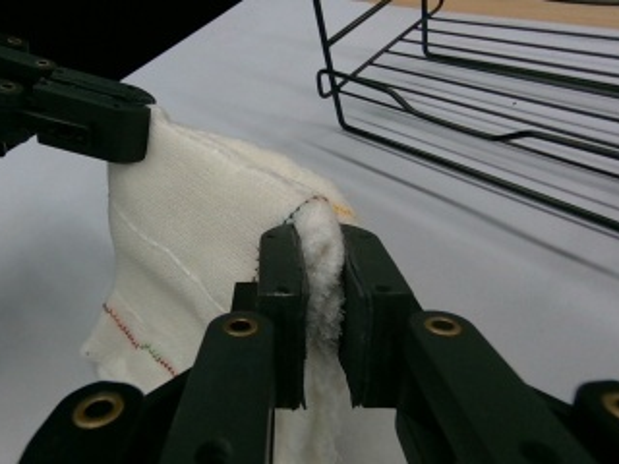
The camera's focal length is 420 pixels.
dist the spot at <393, 173> to the spot at <58, 428> (centimeters) ... 24.7
further back: the spot at <503, 229> or the spot at <349, 82> ... spot at <349, 82>
the spot at <2, 221> distance from lens (centimeters) ... 33.1
line length the spot at <327, 234> to the spot at <349, 82> (centimeters) ... 28.5
depth separation the spot at <58, 428> to the spot at <393, 173> (centimeters) ... 22.4
